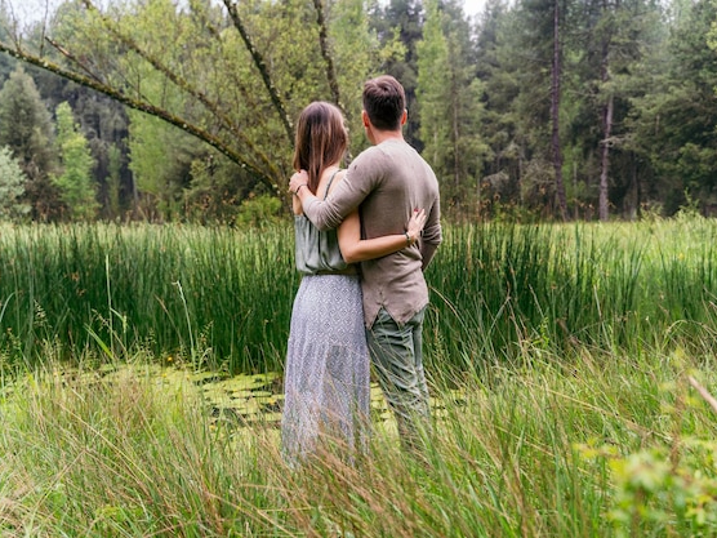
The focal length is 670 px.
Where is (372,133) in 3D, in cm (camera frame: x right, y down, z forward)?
(5, -50, 250)

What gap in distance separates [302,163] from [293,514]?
1385 millimetres

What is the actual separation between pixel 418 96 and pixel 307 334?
118 ft

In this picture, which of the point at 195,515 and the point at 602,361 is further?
the point at 602,361

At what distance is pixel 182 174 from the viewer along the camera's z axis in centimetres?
3012

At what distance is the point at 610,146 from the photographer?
28.9m

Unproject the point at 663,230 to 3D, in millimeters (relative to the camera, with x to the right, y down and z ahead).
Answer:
(4465, -566, 9762)

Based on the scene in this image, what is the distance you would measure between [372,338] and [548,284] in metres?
2.22

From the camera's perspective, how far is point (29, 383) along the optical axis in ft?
11.3

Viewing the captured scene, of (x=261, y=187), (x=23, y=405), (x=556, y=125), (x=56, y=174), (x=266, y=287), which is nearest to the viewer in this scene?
(x=23, y=405)

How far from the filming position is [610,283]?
4697 millimetres

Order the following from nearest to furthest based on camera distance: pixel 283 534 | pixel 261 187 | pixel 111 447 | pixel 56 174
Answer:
pixel 283 534 < pixel 111 447 < pixel 261 187 < pixel 56 174

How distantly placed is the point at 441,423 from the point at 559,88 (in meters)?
27.9

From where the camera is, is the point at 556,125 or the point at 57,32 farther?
the point at 556,125

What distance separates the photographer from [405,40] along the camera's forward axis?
47.7m

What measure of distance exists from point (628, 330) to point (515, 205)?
3.57 ft

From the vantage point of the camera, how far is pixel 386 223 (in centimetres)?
245

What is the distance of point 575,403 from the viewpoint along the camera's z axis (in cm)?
231

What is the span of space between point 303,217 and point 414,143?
3603 centimetres

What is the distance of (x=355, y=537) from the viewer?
149 centimetres

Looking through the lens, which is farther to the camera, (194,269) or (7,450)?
(194,269)

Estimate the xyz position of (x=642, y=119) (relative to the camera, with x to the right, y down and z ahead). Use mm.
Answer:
(11419, -6006, 26787)

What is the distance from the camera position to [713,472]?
59.4 inches
